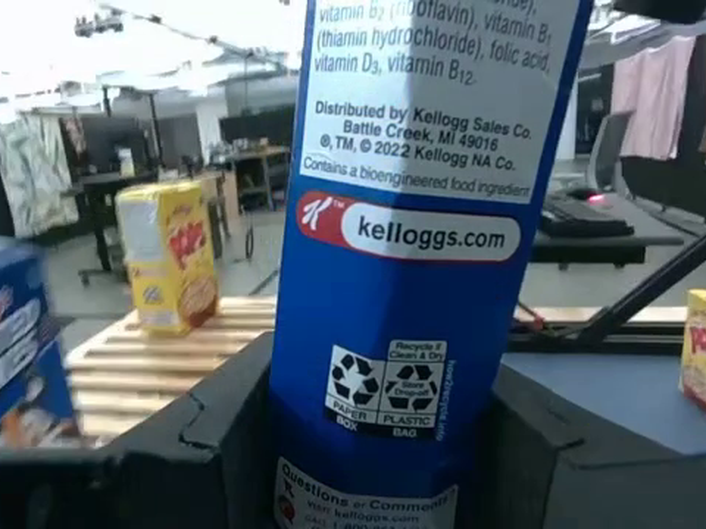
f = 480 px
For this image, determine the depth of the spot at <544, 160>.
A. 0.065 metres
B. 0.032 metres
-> A
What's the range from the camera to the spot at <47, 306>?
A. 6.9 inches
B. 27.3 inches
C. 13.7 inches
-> A
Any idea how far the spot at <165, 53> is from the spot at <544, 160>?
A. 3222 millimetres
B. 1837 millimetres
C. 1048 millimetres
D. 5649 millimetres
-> D
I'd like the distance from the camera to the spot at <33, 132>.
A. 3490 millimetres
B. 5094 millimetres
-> B
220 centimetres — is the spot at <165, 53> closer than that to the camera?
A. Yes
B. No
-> B
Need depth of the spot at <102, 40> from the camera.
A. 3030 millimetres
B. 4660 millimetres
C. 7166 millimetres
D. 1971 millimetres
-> B
